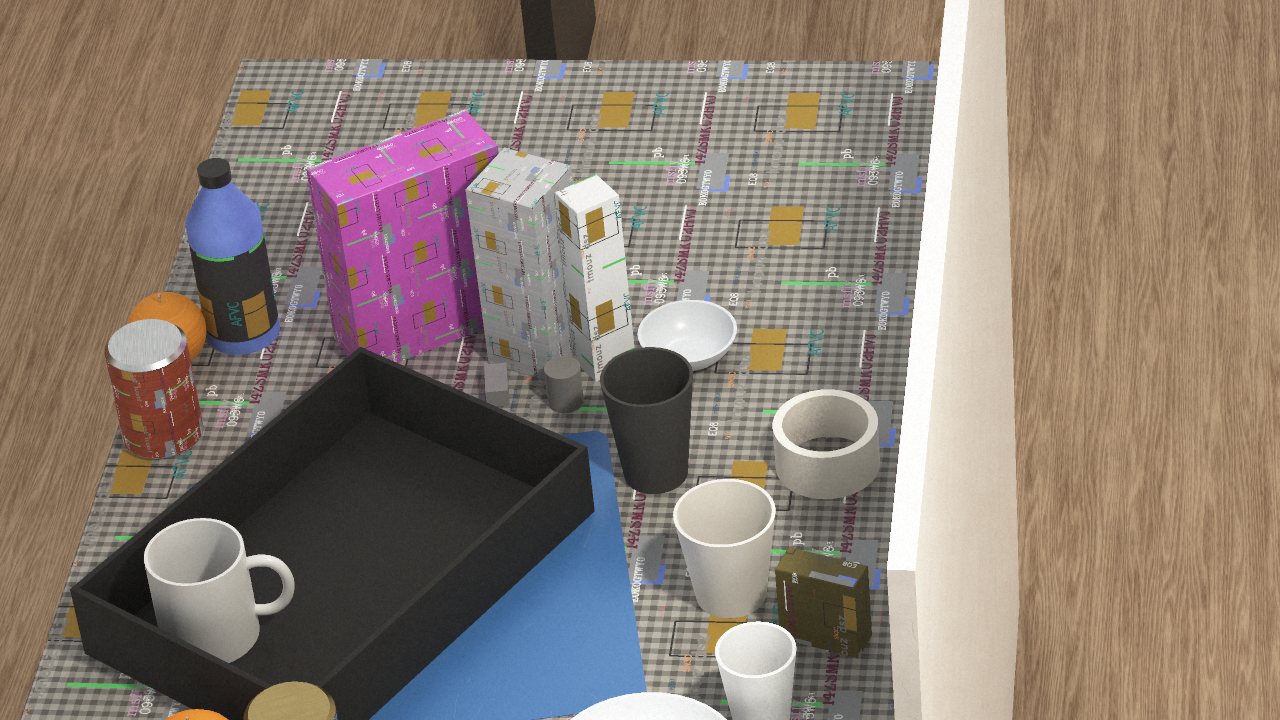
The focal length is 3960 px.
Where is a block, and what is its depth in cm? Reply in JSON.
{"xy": [497, 384], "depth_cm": 360.4}
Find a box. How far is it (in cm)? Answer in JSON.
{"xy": [824, 601], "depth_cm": 328.9}
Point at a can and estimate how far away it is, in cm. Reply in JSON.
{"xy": [154, 388], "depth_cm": 353.0}
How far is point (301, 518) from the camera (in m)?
3.503
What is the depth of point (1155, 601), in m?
4.437
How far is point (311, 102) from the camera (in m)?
4.001
